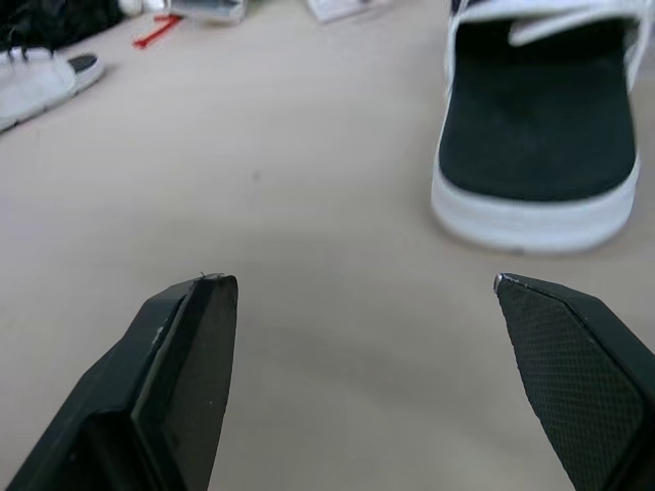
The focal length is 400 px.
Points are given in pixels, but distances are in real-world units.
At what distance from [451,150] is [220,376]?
0.485ft

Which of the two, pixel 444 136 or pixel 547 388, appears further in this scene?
pixel 444 136

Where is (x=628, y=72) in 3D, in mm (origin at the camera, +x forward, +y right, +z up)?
(192, 147, 85)

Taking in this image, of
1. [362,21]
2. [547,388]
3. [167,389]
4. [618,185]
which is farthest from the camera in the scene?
[362,21]

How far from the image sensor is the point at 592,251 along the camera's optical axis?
0.511 ft

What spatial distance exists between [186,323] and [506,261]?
0.438 feet

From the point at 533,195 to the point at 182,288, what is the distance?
14.2cm

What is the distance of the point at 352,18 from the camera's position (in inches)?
16.77

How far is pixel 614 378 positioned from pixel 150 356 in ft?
0.233

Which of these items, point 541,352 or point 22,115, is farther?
point 22,115

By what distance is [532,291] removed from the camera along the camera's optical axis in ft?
0.281

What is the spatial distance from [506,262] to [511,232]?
0.045ft

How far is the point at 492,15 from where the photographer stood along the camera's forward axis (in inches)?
7.00

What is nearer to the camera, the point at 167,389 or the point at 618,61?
the point at 167,389

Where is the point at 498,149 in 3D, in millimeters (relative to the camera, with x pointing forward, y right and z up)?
(176, 76, 43)

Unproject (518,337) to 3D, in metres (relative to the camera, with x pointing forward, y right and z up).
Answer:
(0.092, 0.044, -0.021)

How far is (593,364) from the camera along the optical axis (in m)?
0.065

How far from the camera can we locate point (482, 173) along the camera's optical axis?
0.172m

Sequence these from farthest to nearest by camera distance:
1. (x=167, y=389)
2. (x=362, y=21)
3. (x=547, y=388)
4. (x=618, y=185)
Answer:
(x=362, y=21) → (x=618, y=185) → (x=547, y=388) → (x=167, y=389)

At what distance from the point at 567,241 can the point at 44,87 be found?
21.23 inches

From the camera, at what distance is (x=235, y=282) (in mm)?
99

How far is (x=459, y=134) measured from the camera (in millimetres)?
188

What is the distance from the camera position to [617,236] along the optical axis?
15.8 cm
